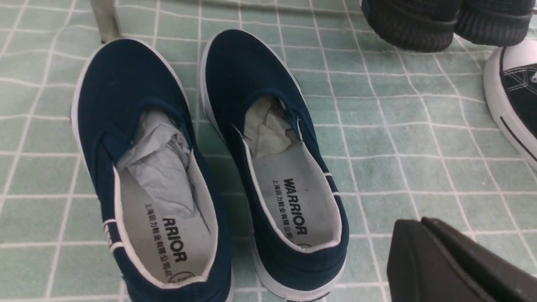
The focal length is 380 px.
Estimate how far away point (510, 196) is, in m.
0.362
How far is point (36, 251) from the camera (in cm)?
27.5
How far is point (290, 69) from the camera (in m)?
0.425
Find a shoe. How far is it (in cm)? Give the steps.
Position in the image: (166, 229)
Edge pixels: (96, 194), (205, 161)
Apparent span = √((205 - 96)² + (194 - 161)²) = 114 px
Actual span ≈ 7.5 cm
Distance = focal length · actual span / apparent span = 380 · 7.5 / 114 = 25.0 cm
